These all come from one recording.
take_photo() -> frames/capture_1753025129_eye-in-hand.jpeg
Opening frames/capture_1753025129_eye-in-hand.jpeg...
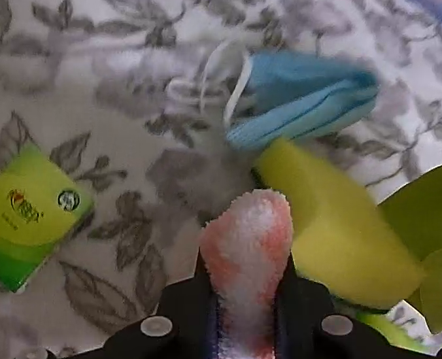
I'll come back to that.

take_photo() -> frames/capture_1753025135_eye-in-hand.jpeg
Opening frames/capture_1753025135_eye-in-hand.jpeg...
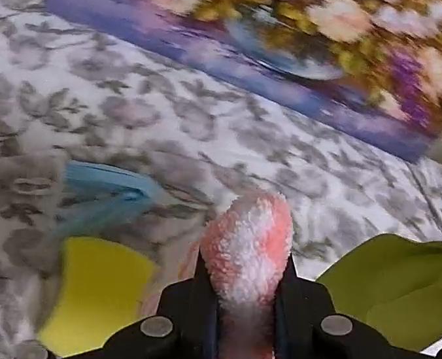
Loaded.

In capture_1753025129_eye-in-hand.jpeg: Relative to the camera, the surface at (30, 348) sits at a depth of 17.8 cm.
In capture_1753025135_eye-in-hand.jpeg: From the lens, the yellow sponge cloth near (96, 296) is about 27.0 cm away.
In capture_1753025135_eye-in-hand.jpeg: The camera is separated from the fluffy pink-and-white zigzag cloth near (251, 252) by 9.7 cm.
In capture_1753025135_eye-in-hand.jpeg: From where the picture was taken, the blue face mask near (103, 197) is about 30.5 cm away.
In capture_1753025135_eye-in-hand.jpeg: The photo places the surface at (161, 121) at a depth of 43.0 cm.
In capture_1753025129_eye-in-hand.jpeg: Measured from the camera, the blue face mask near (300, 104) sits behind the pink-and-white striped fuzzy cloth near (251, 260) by 11.8 cm.
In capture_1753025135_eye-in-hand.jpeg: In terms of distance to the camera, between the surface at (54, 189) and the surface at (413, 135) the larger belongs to the surface at (413, 135).
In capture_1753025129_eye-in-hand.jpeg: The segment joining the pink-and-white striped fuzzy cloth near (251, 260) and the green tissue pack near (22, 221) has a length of 13.1 cm.
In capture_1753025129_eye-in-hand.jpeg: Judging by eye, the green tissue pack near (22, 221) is 17.6 cm from the camera.
